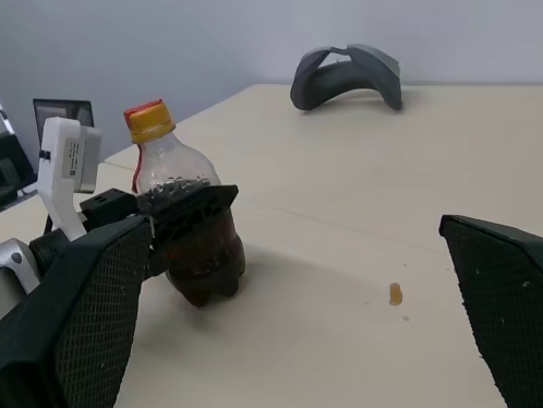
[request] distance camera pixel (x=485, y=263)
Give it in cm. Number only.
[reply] 8.6
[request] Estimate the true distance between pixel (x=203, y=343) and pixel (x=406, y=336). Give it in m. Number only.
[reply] 0.136
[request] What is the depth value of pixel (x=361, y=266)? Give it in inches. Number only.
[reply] 13.3
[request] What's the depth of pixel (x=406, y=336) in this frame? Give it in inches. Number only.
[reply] 10.7
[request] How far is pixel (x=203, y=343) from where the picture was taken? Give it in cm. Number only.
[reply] 30.3
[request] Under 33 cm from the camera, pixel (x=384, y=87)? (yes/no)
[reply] no
